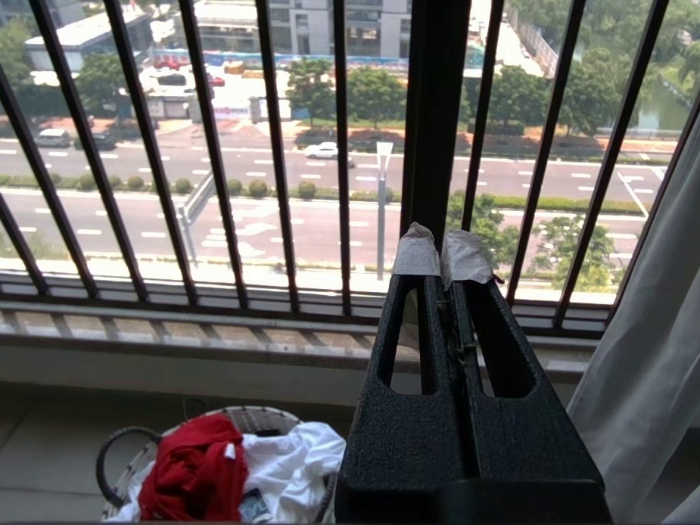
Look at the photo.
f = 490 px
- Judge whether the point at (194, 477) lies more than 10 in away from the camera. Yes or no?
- yes
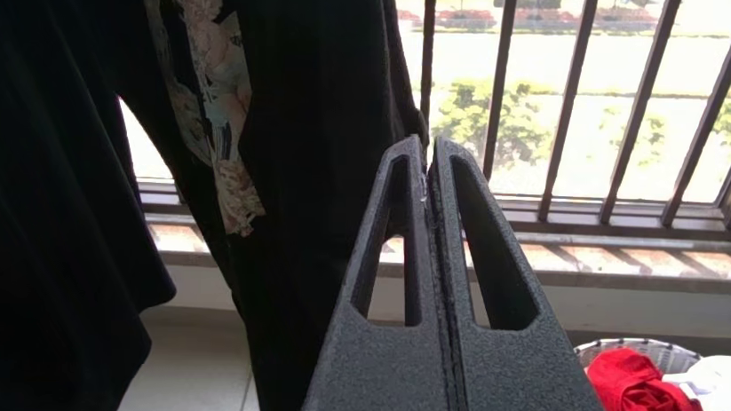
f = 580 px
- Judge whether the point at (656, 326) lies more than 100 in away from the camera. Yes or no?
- no
